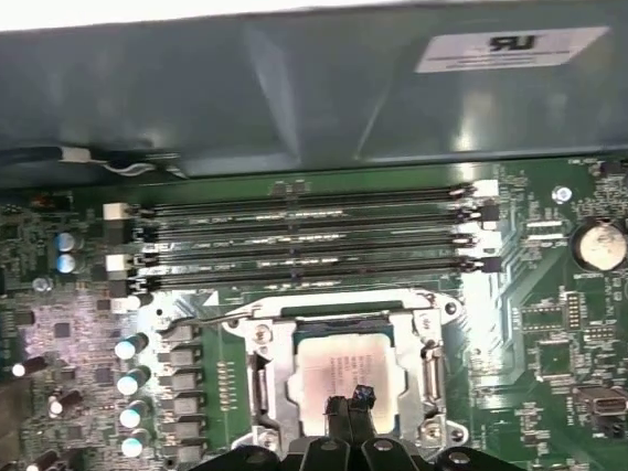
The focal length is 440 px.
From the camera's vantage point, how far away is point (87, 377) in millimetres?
191

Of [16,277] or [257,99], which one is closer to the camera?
[257,99]

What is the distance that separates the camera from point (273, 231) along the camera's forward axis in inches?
7.48

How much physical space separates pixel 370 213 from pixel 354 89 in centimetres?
9.4

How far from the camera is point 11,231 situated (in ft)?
0.632

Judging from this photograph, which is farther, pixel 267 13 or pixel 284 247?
pixel 284 247

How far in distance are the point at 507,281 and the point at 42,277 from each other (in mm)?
204

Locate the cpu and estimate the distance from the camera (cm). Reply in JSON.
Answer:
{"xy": [340, 375], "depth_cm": 18.2}

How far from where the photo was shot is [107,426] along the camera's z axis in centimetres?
19.1

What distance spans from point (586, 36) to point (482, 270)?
113 mm

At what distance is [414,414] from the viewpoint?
0.600 feet

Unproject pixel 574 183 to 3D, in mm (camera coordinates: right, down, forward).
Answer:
(116, -23, 191)

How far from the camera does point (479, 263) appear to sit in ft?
0.580

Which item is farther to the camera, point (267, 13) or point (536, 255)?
point (536, 255)

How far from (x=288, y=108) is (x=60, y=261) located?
130 millimetres

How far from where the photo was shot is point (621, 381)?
19.0cm

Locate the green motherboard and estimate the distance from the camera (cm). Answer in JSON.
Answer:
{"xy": [543, 307], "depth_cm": 19.0}

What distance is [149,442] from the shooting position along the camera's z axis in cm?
19.0

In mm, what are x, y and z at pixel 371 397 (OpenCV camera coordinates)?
(21, 59, 156)
